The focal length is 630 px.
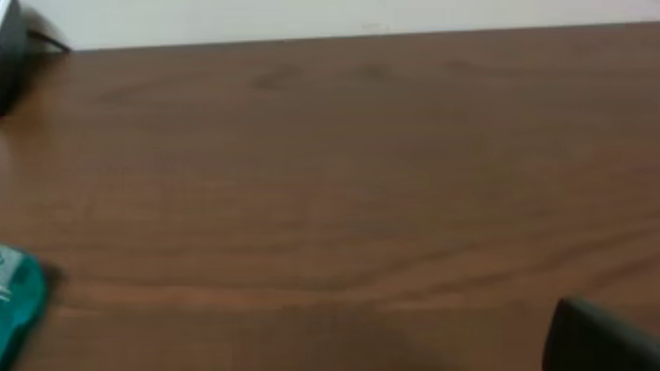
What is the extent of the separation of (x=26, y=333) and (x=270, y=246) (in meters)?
0.136

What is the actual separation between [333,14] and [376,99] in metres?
0.132

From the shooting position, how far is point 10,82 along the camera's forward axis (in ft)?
1.600

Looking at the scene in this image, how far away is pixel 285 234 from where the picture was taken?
1.190 feet

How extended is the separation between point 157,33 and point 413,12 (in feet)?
0.784

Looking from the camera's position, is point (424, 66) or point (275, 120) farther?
point (424, 66)

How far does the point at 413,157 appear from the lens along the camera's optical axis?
428 millimetres

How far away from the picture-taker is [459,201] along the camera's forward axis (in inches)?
15.35

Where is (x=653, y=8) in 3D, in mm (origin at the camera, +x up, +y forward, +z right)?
(162, 612, 287)

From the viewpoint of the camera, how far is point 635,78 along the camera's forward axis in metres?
0.522

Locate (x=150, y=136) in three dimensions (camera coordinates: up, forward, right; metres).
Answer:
(0.036, 0.447, -0.132)

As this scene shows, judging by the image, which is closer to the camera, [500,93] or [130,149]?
[130,149]

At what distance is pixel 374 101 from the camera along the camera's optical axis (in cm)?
48.9

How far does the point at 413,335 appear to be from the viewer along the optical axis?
0.309 m

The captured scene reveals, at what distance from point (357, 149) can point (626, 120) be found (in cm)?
18.7

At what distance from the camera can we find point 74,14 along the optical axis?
1.815 feet

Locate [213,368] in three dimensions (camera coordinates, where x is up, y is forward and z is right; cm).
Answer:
(-8.3, 28.7, -5.3)

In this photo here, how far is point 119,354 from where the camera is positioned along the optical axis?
289 mm

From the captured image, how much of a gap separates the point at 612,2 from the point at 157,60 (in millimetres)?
413

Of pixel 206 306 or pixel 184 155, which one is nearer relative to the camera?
pixel 206 306

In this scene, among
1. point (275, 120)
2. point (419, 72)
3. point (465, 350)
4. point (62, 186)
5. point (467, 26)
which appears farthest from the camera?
point (467, 26)

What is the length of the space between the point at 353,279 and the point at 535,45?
1.091 ft

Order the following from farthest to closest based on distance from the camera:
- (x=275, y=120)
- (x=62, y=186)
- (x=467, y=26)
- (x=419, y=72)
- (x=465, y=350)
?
(x=467, y=26) > (x=419, y=72) > (x=275, y=120) > (x=62, y=186) > (x=465, y=350)
